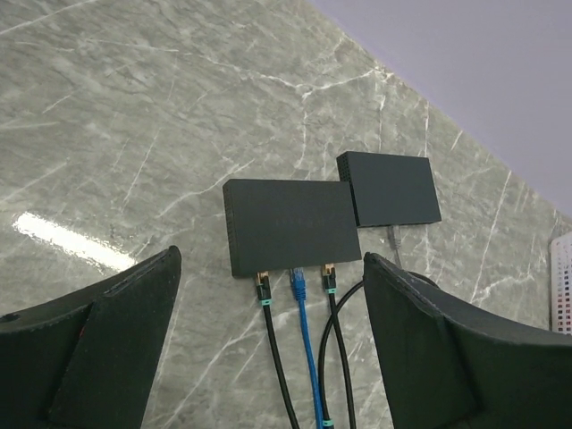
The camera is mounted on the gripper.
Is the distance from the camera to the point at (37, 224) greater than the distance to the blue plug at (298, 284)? No
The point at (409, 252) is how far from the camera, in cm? 50.2 cm
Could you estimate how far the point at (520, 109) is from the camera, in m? 0.566 m
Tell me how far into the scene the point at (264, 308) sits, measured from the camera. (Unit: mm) 363 mm
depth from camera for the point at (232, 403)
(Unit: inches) 13.4 in
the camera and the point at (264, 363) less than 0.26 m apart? No
